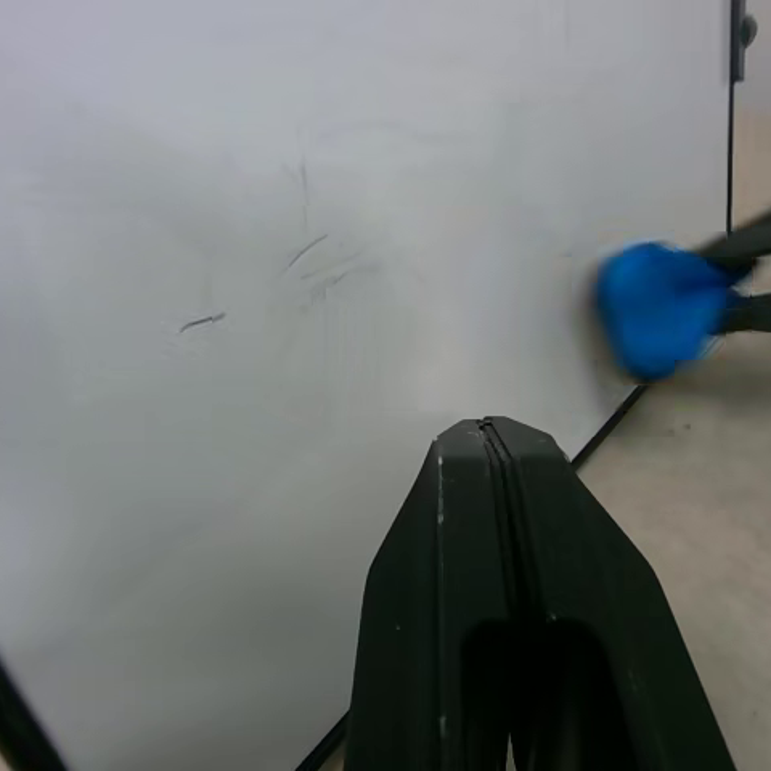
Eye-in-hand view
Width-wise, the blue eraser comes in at 3.6 cm.
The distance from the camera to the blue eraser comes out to 17.6 cm.
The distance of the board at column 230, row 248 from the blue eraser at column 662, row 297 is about 12.5 cm.
